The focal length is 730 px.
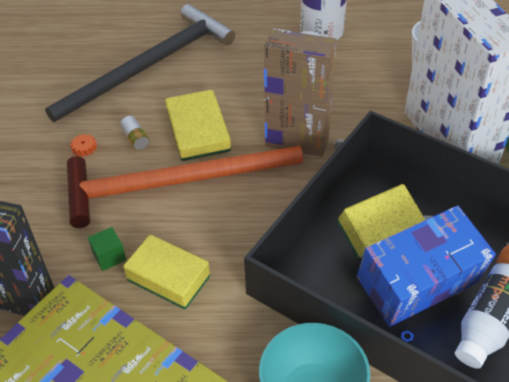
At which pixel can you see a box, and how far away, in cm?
[298, 90], 96.7 cm

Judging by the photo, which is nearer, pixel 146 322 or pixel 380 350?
pixel 380 350

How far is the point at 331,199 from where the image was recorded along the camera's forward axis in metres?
0.990

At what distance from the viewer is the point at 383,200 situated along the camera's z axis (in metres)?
0.888

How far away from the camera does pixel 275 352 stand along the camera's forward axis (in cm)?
80.7

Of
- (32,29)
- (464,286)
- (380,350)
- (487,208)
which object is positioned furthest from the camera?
(32,29)

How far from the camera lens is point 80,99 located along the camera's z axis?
1112 millimetres

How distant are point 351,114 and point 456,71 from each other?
21.1 centimetres

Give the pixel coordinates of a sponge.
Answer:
(167, 271)

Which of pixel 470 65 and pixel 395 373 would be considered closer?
pixel 395 373

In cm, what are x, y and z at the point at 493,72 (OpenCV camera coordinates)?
(28.4, -14.1, 86.8)

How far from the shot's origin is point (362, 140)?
3.316 feet

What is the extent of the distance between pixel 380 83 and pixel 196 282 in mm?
476

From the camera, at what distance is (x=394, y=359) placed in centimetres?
78.8

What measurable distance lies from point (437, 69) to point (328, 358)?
415 mm

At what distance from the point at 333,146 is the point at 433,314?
302 millimetres

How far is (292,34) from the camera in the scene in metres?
0.944

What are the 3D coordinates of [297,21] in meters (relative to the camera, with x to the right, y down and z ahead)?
(0.075, -0.295, 1.265)

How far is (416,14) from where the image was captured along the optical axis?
127.0 centimetres
